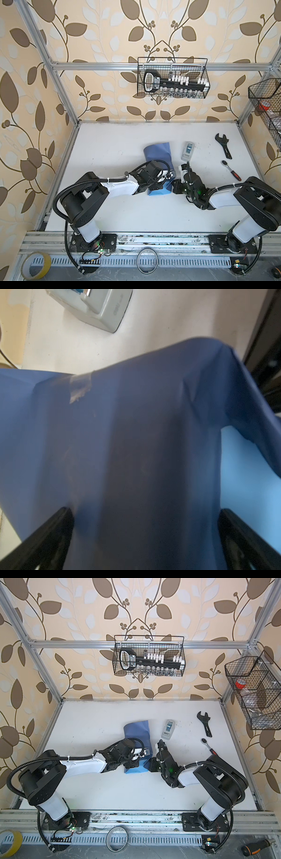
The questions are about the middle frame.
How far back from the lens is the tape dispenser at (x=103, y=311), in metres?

About 0.173m from the camera.

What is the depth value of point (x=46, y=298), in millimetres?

The depth is 321mm.

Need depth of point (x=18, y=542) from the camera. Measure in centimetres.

Estimated at 34.1cm.

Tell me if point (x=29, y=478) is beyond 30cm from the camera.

no

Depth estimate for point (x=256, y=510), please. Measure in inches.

Maybe 4.1in.

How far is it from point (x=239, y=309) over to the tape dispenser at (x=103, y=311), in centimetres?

13.4cm

